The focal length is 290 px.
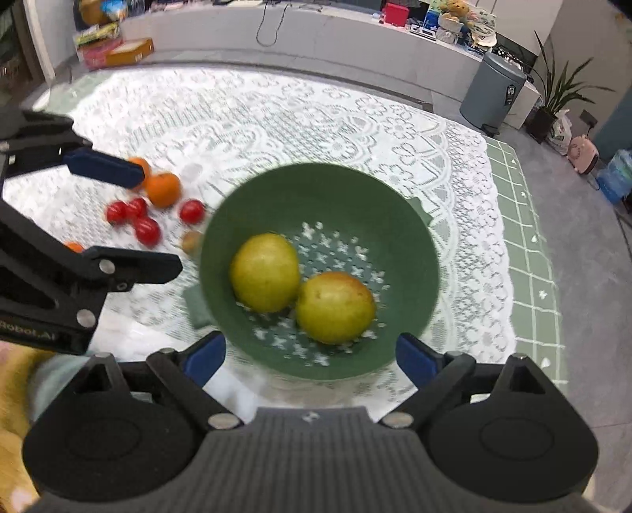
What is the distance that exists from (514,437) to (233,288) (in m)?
0.245

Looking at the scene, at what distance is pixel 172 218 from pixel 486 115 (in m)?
1.557

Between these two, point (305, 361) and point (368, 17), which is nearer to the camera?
point (305, 361)

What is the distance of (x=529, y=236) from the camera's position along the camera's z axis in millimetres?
375

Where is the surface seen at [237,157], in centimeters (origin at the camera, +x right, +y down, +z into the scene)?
(-10.2, -15.0, 38.3)

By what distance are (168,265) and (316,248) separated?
0.670ft

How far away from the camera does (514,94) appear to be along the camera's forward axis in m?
1.019

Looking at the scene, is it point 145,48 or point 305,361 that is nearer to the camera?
point 305,361

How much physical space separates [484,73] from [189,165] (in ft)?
4.863

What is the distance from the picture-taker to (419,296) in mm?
244

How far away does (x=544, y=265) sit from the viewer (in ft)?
1.148

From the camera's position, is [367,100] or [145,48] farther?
[145,48]

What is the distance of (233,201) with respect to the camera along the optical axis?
0.252m

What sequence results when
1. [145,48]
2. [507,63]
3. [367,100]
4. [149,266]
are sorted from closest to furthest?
[149,266], [367,100], [507,63], [145,48]

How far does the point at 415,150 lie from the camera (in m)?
0.430

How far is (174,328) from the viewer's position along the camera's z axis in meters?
0.265

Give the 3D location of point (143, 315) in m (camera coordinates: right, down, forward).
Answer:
(-0.173, 0.052, 0.267)

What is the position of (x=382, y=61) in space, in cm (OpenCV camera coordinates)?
(39.9, -113.7, 133.1)

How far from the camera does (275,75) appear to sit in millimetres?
512

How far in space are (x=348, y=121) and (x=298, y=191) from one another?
0.239 meters

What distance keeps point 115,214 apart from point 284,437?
1.157 feet

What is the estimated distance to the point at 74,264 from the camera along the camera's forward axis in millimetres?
84

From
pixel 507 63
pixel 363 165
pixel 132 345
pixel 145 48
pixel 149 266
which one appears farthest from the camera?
pixel 145 48
